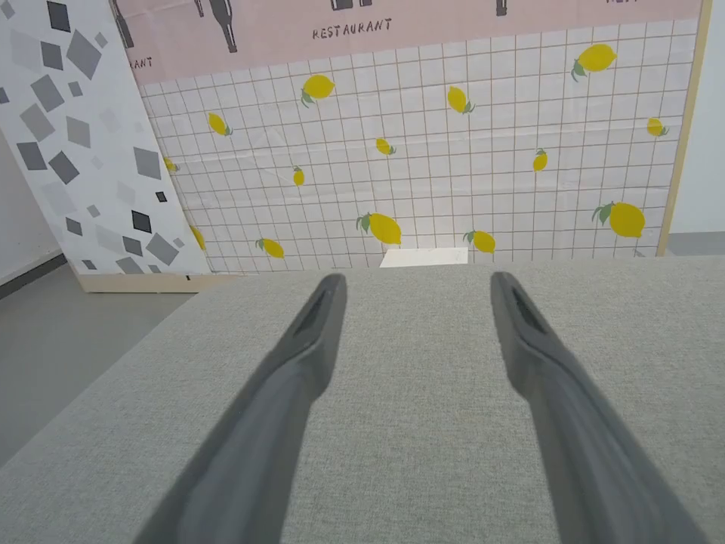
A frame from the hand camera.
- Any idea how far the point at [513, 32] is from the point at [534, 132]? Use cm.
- About 21.0 centimetres.
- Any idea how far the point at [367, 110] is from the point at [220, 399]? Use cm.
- About 75.0 centimetres.
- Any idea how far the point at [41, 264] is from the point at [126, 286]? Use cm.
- About 64.3 centimetres.
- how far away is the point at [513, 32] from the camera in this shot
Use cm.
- About 71.0 centimetres.
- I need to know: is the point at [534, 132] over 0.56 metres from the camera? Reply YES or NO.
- YES.
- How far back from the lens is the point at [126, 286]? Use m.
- About 1.395 metres.
